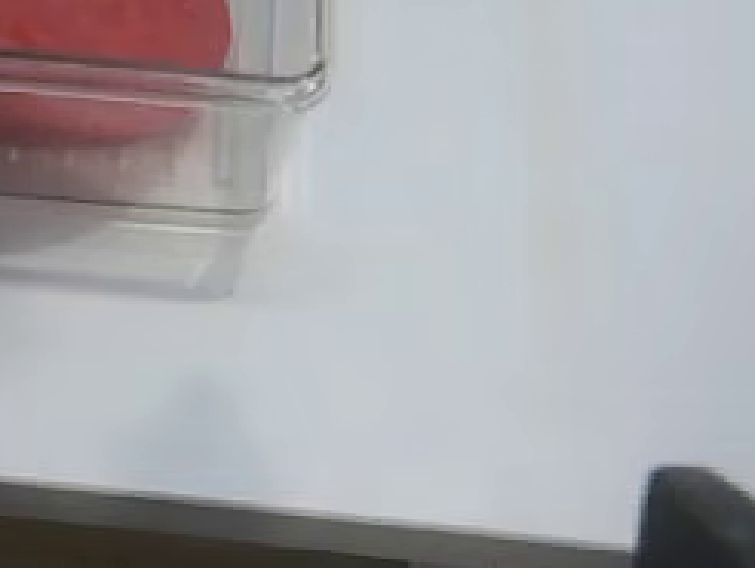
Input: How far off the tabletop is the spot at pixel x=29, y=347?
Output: 0.000 metres
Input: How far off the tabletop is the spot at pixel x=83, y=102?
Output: 0.039 metres
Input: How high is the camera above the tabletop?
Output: 0.260 metres
